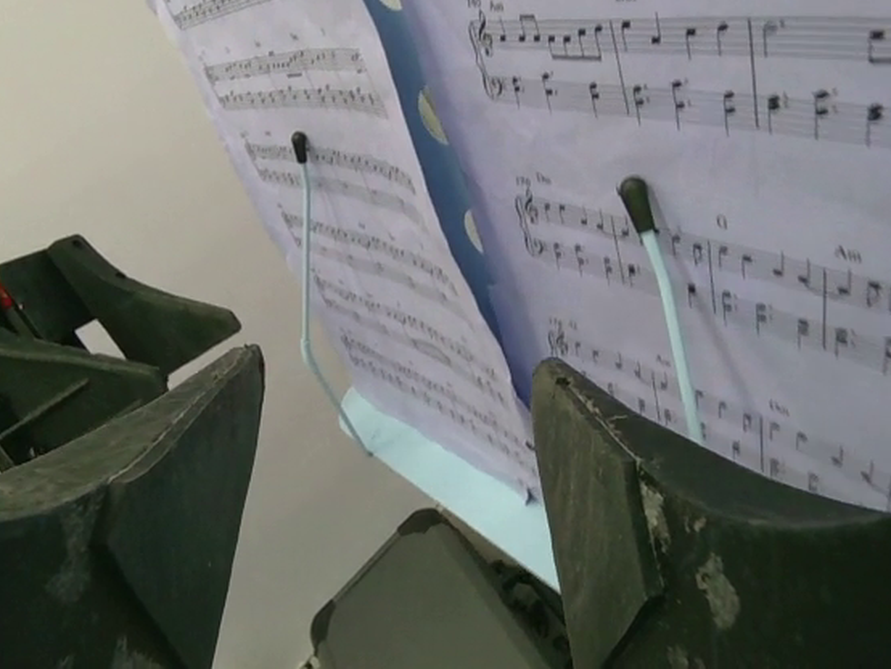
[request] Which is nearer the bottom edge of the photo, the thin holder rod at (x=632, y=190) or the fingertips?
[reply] the fingertips
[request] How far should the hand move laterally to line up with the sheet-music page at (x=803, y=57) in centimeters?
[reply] 7.1 right
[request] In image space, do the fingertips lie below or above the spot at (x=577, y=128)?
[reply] below
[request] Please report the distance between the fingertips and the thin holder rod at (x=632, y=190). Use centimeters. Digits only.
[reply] 6.9
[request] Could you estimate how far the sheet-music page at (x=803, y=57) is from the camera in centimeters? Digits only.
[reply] 11.9
